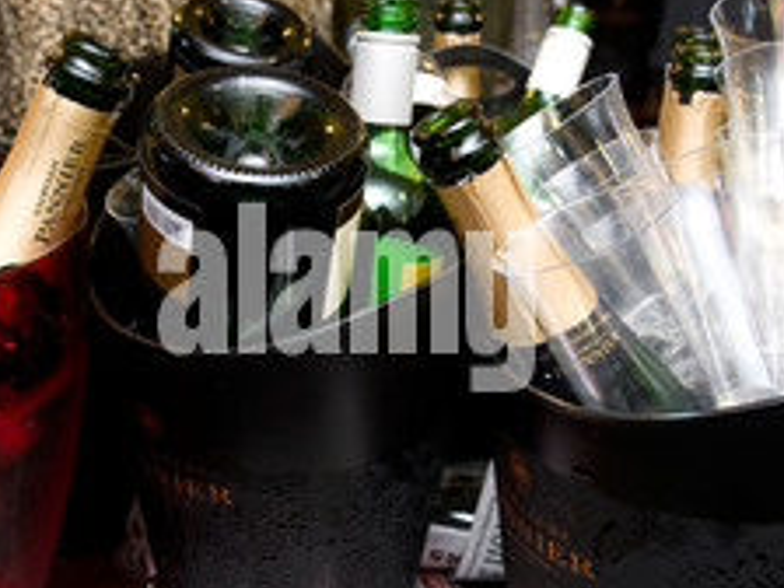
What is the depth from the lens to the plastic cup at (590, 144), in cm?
57.5
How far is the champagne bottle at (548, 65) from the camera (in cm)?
72.7
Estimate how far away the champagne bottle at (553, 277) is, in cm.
53.2
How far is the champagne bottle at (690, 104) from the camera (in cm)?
64.7
